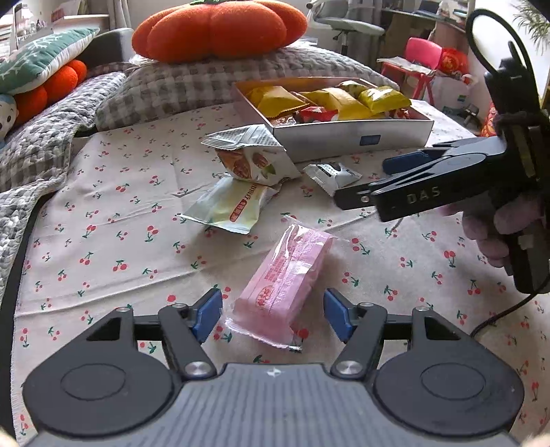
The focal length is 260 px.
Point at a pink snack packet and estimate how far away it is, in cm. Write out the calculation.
Pixel: (274, 297)
Edge pixels: (255, 272), (308, 293)
Apparent span = sqrt((308 - 255)^2 + (293 - 272)^2) = 57 px
Actual span ≈ 3.3 cm
Depth = focal length * actual span / apparent span = 260 * 3.3 / 57 = 15.1 cm
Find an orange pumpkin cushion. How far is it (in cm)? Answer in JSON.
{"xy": [199, 30], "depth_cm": 31.2}
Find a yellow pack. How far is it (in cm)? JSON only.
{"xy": [381, 100], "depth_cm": 30.7}
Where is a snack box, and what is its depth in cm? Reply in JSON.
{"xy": [333, 138], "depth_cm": 26.5}
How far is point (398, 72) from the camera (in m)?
1.433
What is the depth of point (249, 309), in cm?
13.7
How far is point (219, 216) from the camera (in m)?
0.199
